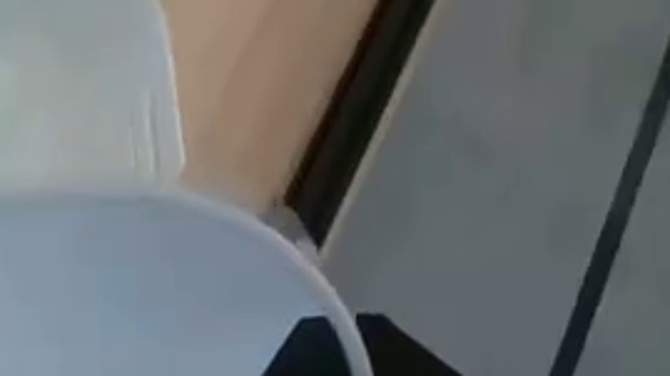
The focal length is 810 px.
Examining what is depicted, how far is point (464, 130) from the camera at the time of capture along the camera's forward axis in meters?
1.451

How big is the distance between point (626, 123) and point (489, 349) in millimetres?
588

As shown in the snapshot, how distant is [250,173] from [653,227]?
159.5 centimetres

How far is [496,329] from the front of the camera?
149.8 cm

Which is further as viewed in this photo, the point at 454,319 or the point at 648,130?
the point at 648,130

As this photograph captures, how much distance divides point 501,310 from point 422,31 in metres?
1.174

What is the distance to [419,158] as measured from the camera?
1.387 metres

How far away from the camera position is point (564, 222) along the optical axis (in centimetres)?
161.1

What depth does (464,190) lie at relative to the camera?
1.450m

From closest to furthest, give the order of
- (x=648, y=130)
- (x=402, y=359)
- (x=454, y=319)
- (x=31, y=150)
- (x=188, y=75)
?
(x=402, y=359), (x=31, y=150), (x=188, y=75), (x=454, y=319), (x=648, y=130)

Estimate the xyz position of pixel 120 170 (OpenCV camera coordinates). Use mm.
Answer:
(-88, -7, 318)

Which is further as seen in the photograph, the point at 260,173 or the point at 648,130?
the point at 648,130

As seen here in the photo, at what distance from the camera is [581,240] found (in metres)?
1.641

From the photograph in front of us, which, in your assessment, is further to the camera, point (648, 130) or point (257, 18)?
point (648, 130)

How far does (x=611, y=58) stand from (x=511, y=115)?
1.056 ft

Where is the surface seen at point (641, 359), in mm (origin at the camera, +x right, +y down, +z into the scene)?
(661, 377, 1775)

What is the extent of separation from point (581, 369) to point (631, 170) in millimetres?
434

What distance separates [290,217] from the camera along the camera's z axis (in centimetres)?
37.0

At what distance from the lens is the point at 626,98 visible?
172.5 centimetres

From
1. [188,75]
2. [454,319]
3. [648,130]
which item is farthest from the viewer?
[648,130]

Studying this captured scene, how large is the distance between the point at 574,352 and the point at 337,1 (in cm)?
139.0

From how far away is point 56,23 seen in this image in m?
0.307

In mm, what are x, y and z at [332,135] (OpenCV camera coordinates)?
(-2, -25, 382)
